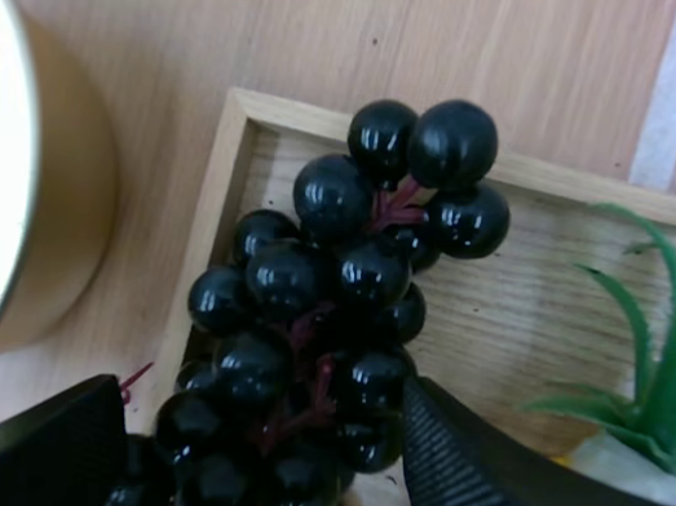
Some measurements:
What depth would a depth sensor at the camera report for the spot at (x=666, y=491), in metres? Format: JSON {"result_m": 0.105}
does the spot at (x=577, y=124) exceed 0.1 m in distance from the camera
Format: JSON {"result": true}
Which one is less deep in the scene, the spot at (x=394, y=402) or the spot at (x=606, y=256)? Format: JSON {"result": "spot at (x=394, y=402)"}
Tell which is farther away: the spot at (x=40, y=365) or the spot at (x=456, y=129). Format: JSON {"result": "spot at (x=40, y=365)"}
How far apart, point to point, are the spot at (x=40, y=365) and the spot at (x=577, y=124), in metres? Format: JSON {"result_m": 0.210}
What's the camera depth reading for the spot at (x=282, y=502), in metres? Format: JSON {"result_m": 0.116}
